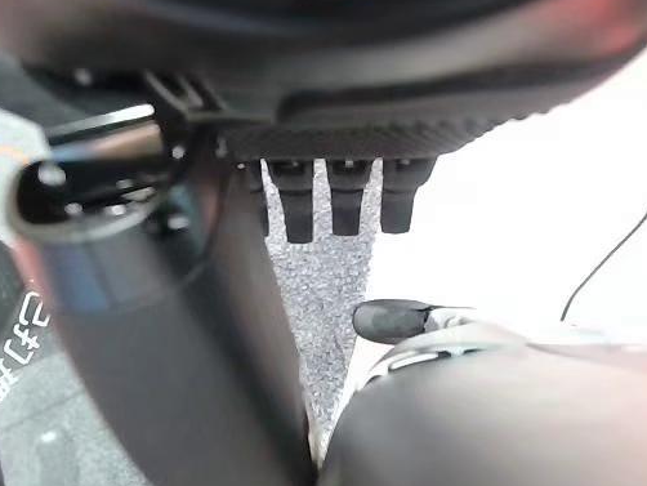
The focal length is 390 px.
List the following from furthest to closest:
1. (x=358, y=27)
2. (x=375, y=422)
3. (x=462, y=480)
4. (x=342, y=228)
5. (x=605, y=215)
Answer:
1. (x=605, y=215)
2. (x=342, y=228)
3. (x=375, y=422)
4. (x=462, y=480)
5. (x=358, y=27)

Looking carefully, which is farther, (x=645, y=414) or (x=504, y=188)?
(x=504, y=188)

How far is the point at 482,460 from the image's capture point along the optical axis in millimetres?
64

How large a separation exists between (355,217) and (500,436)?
95mm

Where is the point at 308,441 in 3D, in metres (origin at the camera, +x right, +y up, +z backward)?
(-0.003, -0.049, -0.094)

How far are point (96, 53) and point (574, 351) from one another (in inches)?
3.84

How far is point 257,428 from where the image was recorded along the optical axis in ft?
0.241

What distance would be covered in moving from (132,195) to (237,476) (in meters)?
0.065

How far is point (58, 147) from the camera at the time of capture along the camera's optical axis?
4.8cm

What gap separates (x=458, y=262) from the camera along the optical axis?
0.580 metres

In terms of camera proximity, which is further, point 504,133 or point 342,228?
point 504,133

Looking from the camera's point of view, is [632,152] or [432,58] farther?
[632,152]

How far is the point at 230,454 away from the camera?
7.5 centimetres

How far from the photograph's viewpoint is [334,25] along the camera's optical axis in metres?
0.041

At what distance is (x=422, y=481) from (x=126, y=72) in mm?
76

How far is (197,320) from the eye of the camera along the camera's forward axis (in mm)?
56

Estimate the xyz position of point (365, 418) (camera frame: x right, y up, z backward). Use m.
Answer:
(0.010, -0.042, -0.090)

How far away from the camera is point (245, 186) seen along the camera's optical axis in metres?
0.067

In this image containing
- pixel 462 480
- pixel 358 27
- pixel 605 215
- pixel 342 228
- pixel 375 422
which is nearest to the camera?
pixel 358 27

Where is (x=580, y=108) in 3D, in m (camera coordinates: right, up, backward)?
(0.381, 0.198, -0.599)

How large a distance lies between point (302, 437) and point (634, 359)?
0.233 ft

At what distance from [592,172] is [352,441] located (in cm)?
64.3

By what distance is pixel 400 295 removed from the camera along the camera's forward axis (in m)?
0.582
